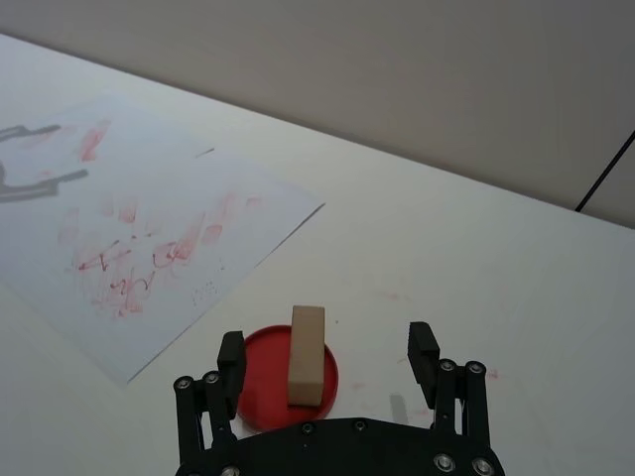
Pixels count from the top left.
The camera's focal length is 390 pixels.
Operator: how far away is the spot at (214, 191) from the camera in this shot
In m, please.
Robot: 0.344
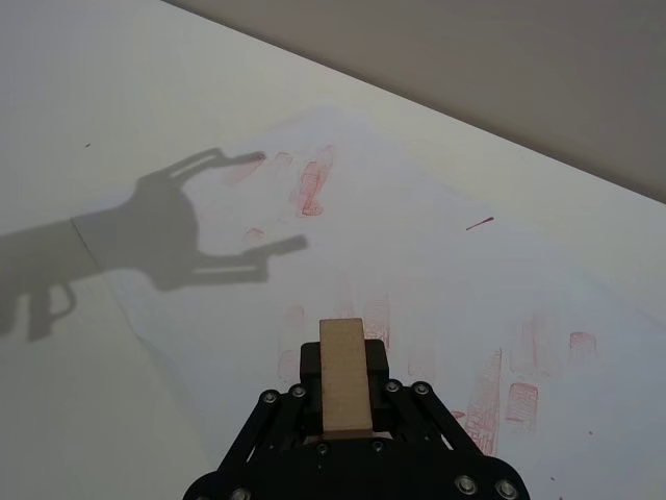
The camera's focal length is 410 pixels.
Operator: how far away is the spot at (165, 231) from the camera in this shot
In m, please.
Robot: 0.239
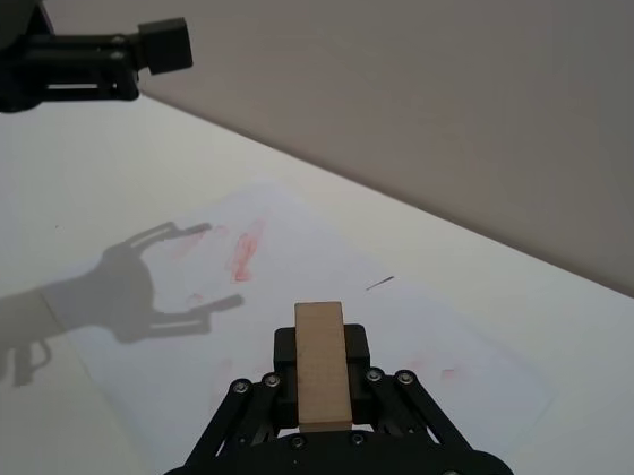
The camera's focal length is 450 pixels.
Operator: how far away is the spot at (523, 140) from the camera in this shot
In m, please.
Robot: 0.322
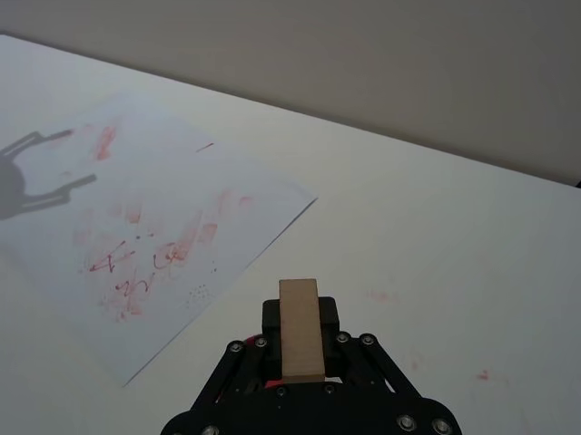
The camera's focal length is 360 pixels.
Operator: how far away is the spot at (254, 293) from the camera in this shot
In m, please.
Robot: 0.269
